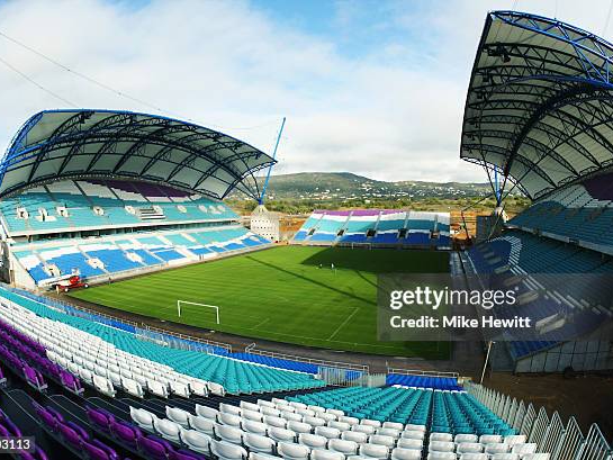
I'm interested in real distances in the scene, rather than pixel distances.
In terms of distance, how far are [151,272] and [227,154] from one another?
23277 millimetres

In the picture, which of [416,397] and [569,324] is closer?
[416,397]

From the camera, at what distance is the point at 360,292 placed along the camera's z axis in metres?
30.0

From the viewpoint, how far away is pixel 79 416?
656 centimetres

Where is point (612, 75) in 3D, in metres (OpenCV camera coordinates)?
(16.45, -8.28, 18.30)

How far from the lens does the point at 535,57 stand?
19.3 metres

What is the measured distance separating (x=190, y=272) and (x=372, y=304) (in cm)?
2274

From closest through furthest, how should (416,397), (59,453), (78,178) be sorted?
1. (59,453)
2. (416,397)
3. (78,178)

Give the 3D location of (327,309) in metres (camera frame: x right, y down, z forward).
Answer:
(1.60, 5.93, 25.75)

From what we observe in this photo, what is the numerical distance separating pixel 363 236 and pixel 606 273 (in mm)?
44799

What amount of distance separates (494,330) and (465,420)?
12.8 m

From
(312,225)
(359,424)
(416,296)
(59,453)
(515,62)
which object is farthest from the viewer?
(312,225)

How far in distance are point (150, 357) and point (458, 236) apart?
6366cm

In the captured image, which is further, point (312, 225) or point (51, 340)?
point (312, 225)

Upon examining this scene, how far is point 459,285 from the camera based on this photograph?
103 feet

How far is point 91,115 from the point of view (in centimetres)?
3298

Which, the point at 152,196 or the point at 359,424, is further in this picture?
the point at 152,196

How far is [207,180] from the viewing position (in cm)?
6372

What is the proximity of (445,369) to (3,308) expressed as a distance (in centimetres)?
2027

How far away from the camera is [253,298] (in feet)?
96.0

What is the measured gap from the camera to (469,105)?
27934 mm

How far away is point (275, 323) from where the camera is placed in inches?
918

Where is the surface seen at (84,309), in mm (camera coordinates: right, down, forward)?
(-16352, 5911, 26114)
